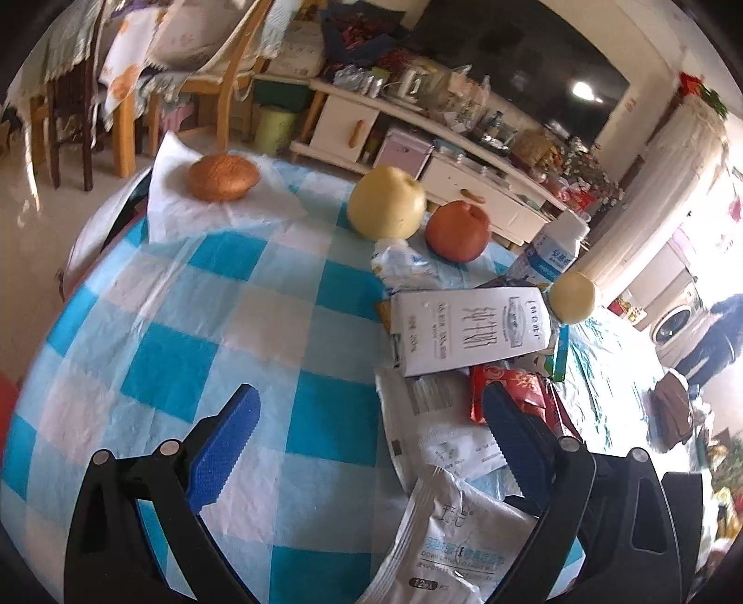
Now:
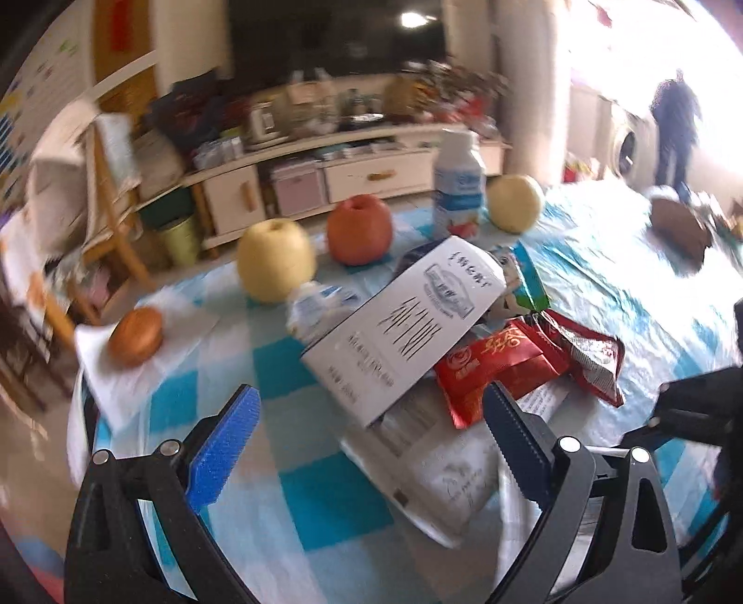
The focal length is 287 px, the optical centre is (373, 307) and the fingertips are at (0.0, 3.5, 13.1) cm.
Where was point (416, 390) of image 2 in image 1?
[449, 374]
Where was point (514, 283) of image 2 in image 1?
[550, 350]
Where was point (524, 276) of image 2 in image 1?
[558, 351]
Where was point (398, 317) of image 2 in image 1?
[477, 314]
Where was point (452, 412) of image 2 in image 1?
[472, 405]
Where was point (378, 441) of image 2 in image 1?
[406, 393]
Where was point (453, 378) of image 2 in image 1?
[483, 383]
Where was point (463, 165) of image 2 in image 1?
[564, 244]
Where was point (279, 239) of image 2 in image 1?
[409, 194]
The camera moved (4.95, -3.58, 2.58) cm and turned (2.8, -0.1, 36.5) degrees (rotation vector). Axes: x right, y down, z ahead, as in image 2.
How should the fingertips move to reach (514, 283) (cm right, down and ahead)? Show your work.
Same point in image 1: (550, 350)
Lens distortion: too large to triangulate
Depth ≈ 19.8 cm
Right of the camera ≈ 10.7 cm
Down from the camera ≈ -1.8 cm
Offset = (right, down, depth) - fingertips = (10.7, -1.8, 19.8) - (0.0, 3.5, 13.1) = (10.7, -5.3, 6.7) cm
Is that point where the fingertips would close? no
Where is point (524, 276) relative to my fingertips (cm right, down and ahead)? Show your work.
Same point in image 1: (558, 351)
Lens distortion: too large to triangulate
Depth ≈ 20.2 cm
Right of the camera ≈ 11.9 cm
Down from the camera ≈ -2.5 cm
Offset = (right, down, depth) - fingertips = (11.9, -2.5, 20.2) - (0.0, 3.5, 13.1) = (11.9, -6.0, 7.1) cm
Is that point where the fingertips would close? no
